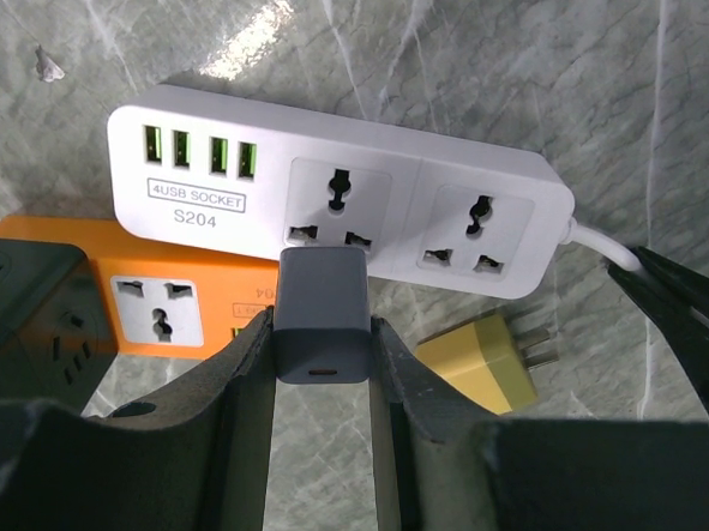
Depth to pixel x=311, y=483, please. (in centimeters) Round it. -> 30
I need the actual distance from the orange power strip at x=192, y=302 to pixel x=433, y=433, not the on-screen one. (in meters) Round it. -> 0.14
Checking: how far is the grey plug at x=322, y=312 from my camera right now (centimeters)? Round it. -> 14
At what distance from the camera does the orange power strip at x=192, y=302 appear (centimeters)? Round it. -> 19
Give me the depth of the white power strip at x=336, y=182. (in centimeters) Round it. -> 16
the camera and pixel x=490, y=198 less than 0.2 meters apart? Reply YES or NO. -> YES
